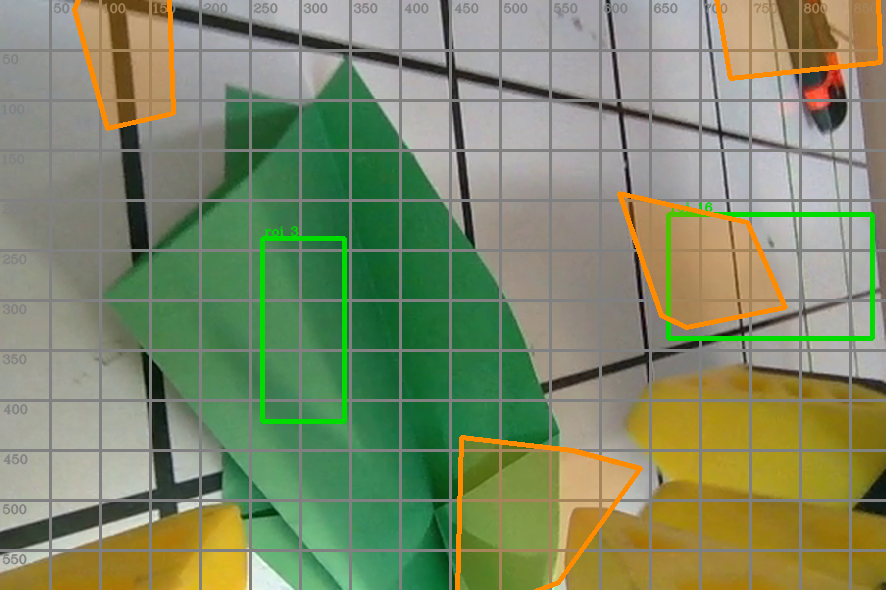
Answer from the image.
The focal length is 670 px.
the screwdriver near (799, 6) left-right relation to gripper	Right.
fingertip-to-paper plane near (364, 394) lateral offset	Left 0.9 centimetres.
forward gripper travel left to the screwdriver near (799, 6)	37.3 centimetres.
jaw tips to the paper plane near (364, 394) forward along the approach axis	6.1 centimetres.
